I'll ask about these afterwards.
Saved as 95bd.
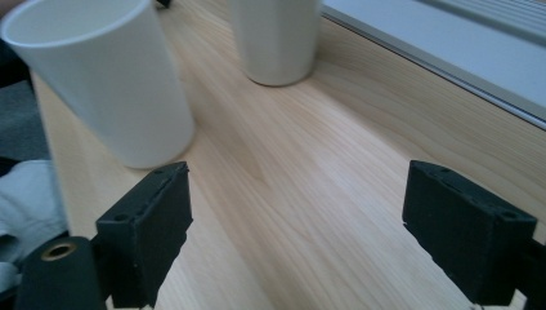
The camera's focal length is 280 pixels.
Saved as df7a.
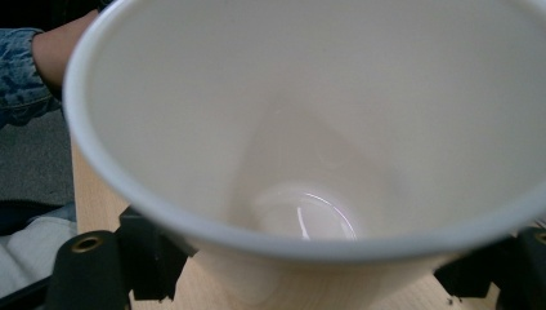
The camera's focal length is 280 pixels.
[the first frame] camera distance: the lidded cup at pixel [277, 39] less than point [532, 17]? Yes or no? Yes.
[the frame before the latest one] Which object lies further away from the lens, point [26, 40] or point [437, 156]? Point [437, 156] is further away.
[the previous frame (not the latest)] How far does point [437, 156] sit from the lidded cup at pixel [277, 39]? Just about 14.4 cm.
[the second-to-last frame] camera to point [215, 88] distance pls 25.9 cm, roughly.
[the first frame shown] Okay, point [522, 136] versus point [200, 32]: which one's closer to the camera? Looks like point [522, 136].
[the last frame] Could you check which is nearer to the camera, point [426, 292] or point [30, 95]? Point [426, 292] is nearer the lens.
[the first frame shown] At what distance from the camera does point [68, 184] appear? Close to 20.4 cm.
